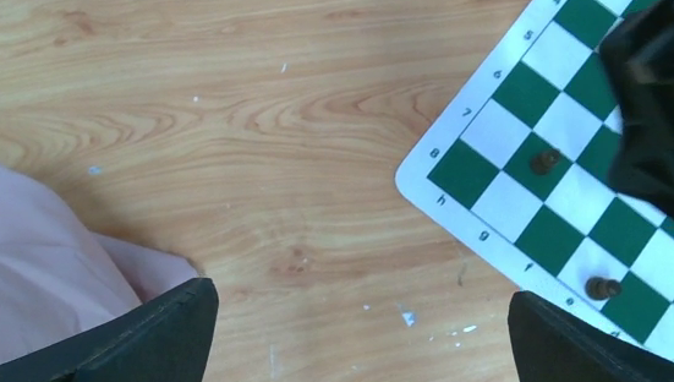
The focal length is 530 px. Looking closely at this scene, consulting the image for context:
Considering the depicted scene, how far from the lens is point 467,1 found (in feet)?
1.273

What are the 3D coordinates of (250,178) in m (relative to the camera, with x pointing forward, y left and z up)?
(0.363, 0.058, 0.008)

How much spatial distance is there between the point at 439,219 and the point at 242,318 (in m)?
0.147

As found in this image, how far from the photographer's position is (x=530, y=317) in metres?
0.124

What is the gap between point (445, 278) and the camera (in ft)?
1.148

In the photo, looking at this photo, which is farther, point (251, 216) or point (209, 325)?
point (251, 216)

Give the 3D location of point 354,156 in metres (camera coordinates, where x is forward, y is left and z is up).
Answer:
(0.366, -0.012, 0.023)

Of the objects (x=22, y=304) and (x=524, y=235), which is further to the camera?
(x=524, y=235)

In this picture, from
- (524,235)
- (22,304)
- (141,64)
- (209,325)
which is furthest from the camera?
(141,64)

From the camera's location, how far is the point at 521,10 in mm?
387

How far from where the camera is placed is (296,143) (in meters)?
0.368

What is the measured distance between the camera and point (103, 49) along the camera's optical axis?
15.00 inches

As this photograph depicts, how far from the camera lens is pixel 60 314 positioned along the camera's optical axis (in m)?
0.254

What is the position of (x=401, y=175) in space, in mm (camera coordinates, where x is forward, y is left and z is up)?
(362, -45, 10)

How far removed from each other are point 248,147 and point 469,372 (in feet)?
0.694

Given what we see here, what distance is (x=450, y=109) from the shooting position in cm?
37.2

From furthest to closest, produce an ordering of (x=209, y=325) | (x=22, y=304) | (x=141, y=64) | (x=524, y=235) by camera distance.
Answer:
(x=141, y=64) > (x=524, y=235) > (x=22, y=304) > (x=209, y=325)

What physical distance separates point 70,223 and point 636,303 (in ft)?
1.180

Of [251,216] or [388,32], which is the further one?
[388,32]

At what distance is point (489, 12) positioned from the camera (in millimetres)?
387

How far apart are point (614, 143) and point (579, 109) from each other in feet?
0.114

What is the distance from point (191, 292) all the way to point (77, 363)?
4.7 centimetres

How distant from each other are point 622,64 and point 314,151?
8.39 inches
